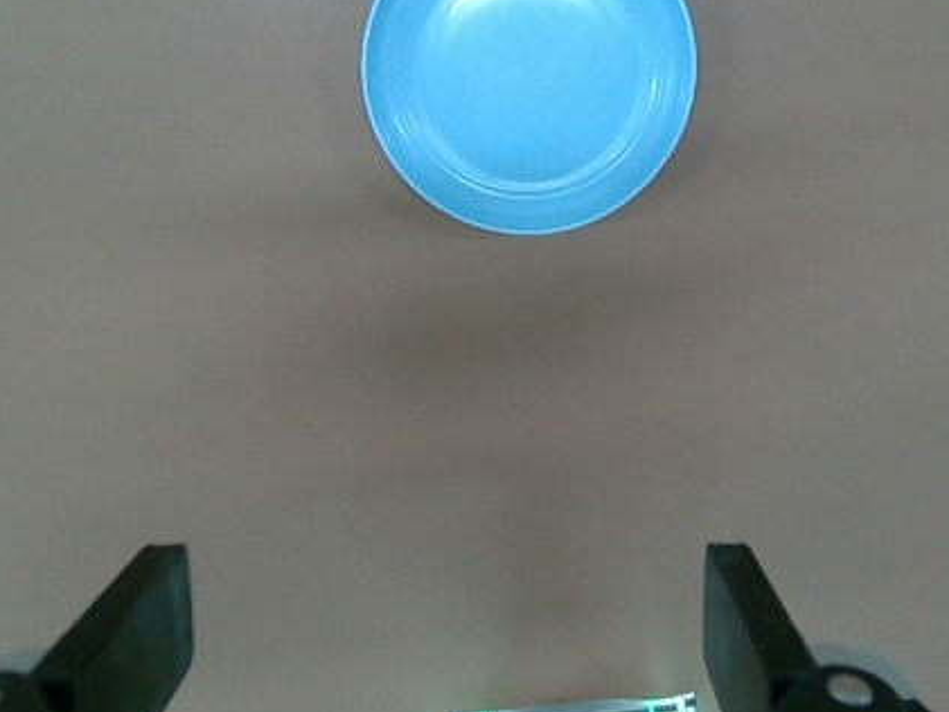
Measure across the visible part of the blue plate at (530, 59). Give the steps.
Actual span ≈ 19.7 cm
Opposite edges: (364, 65), (695, 65)
Apparent span = 695 - 364 = 331 px
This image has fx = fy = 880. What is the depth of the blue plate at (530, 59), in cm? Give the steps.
Distance = focal length · actual span / apparent span = 880 · 19.7 / 331 = 52.4 cm
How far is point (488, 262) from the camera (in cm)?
57.1
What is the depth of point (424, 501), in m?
0.619
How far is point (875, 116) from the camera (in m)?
0.548
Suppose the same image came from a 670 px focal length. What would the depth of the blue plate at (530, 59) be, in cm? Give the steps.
Distance = focal length · actual span / apparent span = 670 · 19.7 / 331 = 39.9 cm
